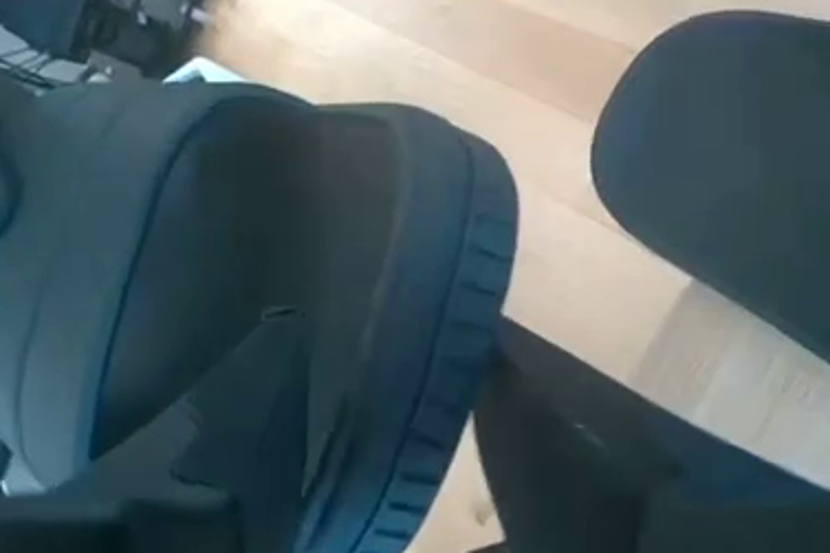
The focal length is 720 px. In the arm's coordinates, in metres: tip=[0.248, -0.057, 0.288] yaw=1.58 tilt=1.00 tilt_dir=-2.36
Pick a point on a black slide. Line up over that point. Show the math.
Black slide: at (817, 148)
Spot straight below the gripper: (402, 342)
Offset right in the image ≈ 0.035 m
Offset up in the image ≈ 0.055 m
Image right, in the arm's axes = (cos(yaw), sin(yaw)) = (cos(1.58), sin(1.58)) = (-0.009, 1.000)
Image up, in the arm's axes = (-sin(yaw), cos(yaw)) = (-1.000, -0.009)
Move = offset right · image right + offset up · image up = 0.035 · (-0.009, 1.000) + 0.055 · (-1.000, -0.009) = (-0.055, 0.035) m
New position = tip + move = (0.248, -0.057) + (-0.055, 0.035) = (0.193, -0.022) m
Distance to move = √((-0.055)² + 0.035²) = 0.065 m
Lined up already (within 0.02 m)? 0.065 ≥ 0.02, so no
